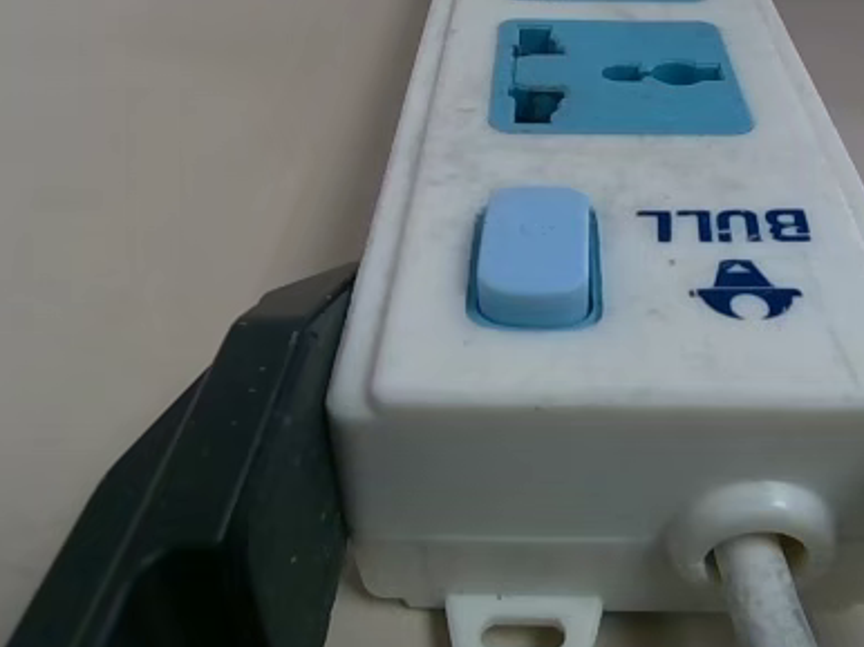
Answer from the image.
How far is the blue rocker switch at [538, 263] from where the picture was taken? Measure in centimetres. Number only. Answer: 8.3
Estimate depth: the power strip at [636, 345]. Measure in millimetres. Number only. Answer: 79
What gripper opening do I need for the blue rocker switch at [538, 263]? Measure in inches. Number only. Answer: 0.5
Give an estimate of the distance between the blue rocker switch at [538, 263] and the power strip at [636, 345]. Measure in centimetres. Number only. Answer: 1.2
